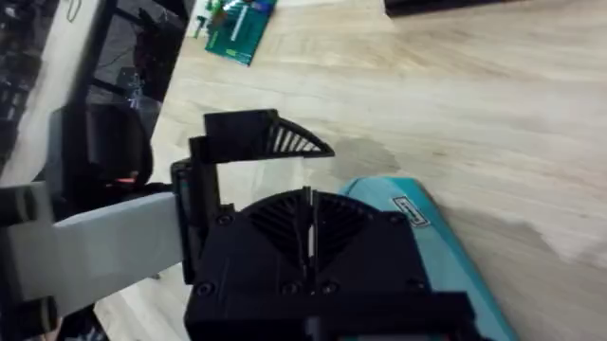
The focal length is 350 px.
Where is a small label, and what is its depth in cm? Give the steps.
Position in the image: (418, 221)
Edges: (397, 197), (422, 226)
Apparent span = √((422 − 397)² + (226 − 197)²) = 38 px
True span ≈ 3.3 cm
Depth = focal length × true span / apparent span = 350 × 3.3 / 38 = 30.4 cm
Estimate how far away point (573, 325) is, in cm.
25.0
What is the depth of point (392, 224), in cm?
14.6
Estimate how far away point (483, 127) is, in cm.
32.0
